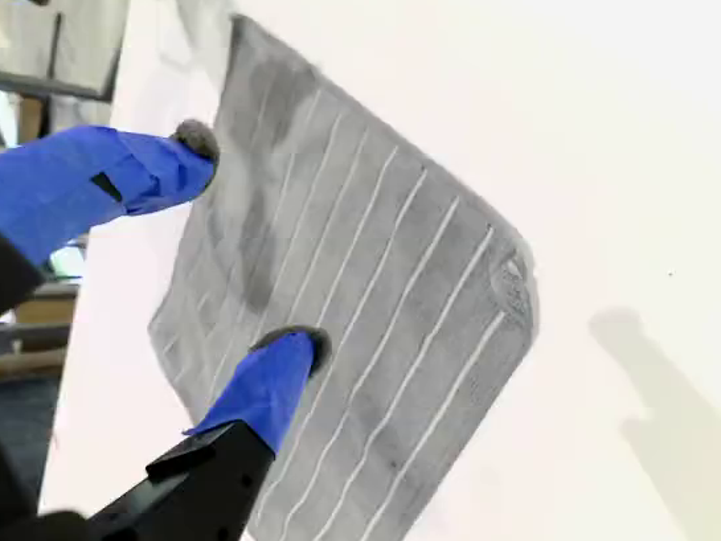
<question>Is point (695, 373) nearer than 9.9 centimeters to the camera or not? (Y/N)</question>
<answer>N</answer>
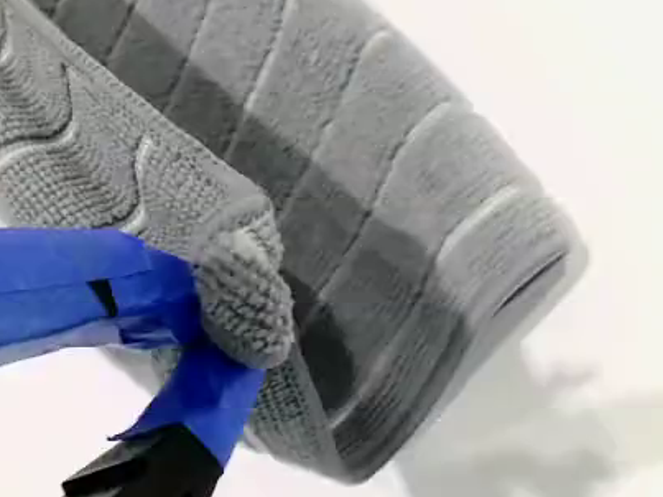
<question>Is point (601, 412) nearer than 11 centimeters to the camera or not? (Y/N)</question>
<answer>N</answer>
